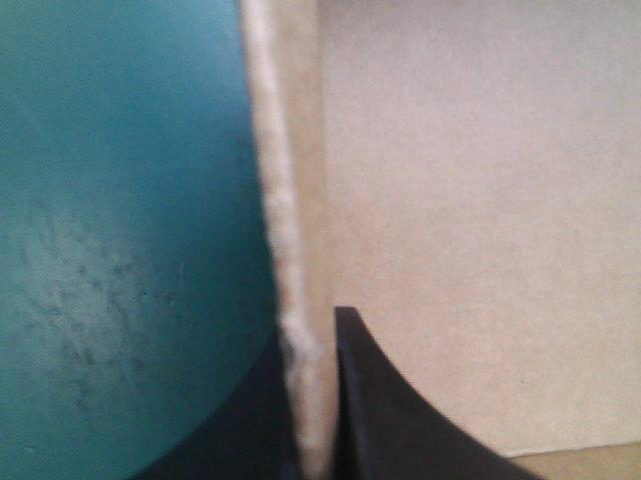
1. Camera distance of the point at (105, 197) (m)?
About 0.170 m.
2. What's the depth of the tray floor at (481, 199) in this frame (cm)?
About 16.3 cm.
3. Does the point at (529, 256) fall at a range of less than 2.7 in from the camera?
No.
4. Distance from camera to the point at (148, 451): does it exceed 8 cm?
Yes.
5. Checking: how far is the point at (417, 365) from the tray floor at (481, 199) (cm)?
About 6.2 cm.
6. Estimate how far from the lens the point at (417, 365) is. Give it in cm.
About 17.4 cm.
